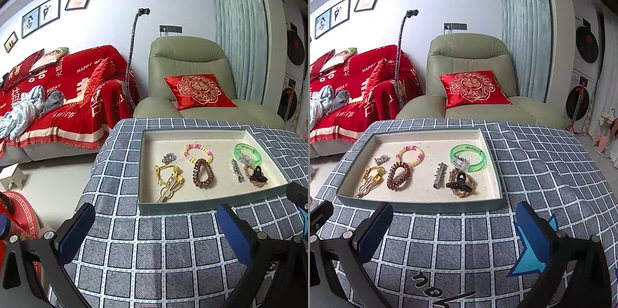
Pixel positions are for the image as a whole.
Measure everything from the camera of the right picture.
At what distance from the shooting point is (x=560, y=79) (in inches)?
36.20

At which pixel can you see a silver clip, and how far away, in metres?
(440, 175), 0.263 metres

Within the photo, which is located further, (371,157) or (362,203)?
(371,157)

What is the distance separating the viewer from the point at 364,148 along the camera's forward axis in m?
0.29

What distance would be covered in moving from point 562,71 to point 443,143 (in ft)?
4.03

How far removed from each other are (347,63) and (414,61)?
80.0cm

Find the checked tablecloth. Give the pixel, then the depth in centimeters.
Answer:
[540,166], 30.1 centimeters

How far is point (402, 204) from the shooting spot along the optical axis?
0.19 meters

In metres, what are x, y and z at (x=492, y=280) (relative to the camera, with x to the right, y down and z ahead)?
(0.040, 0.161, 0.133)

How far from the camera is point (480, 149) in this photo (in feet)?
1.05

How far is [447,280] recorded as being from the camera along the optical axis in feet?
0.43

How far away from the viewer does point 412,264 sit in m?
0.14

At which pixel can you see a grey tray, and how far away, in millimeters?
(420, 206), 195 millimeters

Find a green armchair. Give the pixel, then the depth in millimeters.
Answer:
[470, 71], 1049 millimeters

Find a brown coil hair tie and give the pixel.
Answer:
[399, 176]

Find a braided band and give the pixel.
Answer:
[471, 184]

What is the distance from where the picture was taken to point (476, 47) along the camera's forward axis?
3.308 feet

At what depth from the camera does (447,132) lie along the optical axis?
360 mm

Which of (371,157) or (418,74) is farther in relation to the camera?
(418,74)

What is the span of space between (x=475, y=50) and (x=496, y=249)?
4.365 ft

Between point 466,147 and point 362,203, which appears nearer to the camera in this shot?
point 362,203

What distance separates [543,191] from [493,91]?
0.80m

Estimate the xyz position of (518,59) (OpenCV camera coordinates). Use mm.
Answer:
(517, -886, 1091)
